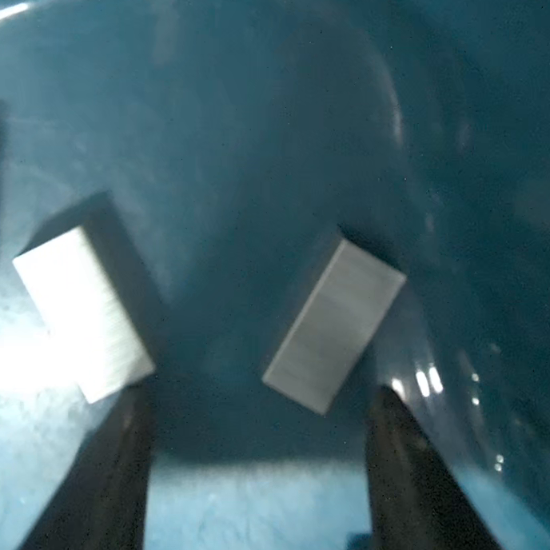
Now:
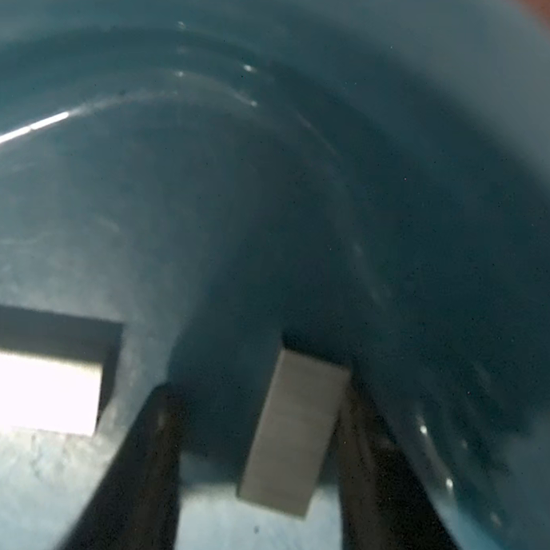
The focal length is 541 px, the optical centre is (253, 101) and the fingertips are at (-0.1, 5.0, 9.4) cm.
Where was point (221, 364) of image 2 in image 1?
[252, 264]
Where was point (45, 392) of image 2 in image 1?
[70, 279]
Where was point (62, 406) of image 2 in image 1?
[85, 294]
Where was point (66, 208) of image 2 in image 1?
[93, 88]
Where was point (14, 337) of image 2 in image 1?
[36, 224]
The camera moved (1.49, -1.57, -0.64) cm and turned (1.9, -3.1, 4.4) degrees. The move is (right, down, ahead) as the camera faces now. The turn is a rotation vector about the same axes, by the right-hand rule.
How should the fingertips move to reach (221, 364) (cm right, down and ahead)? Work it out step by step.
Match in image 1: (252, 264)
Lens distortion: small
Without the rotation = (252, 264) rotated by (-1.9, 3.1, -4.4) degrees = (295, 283)
Parallax in y = 283 - 364 = -81 px
Pixels from centre = 283 - 101 = 182 px
Depth = (focal length * move down - pixels from centre * move ahead) / parallax = (541 * (-1.57) - 182 * (-0.64)) / (-81) = (-849.37 - (-116.48)) / (-81) = -732.89 / (-81) = 9.0 cm
Right of the camera ≈ -0.5 cm
Down from the camera ≈ 4.1 cm
From the fingertips = (right, down, depth) - fingertips = (-0.5, 4.1, 9.0) - (-0.1, 5.0, 9.4) = (-0.4, -0.9, -0.4) cm
Would closing now pinch that exact spot? yes
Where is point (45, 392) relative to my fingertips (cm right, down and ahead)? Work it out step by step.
Match in image 1: (70, 279)
Lens distortion: small, but non-square pixels can throw off triangulation
Depth by eye ≈ 9.0 cm
Right of the camera ≈ -3.4 cm
Down from the camera ≈ 4.5 cm
From the fingertips = (right, down, depth) - fingertips = (-3.4, 4.5, 9.0) - (-0.1, 5.0, 9.4) = (-3.3, -0.5, -0.4) cm
Would closing now pinch that exact spot? maybe
